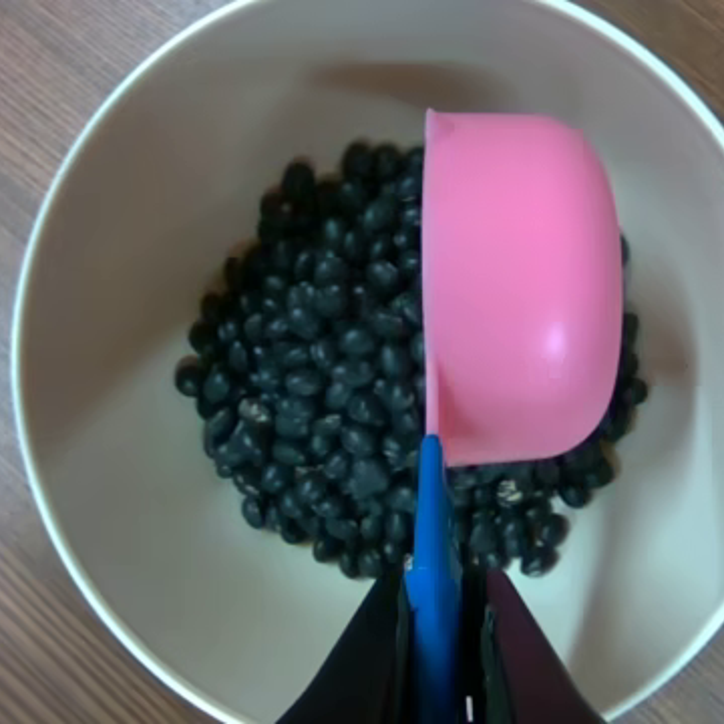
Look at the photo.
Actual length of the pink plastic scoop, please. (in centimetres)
Maybe 6.3 cm.
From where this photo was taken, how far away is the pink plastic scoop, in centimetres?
Approximately 10.4 cm.
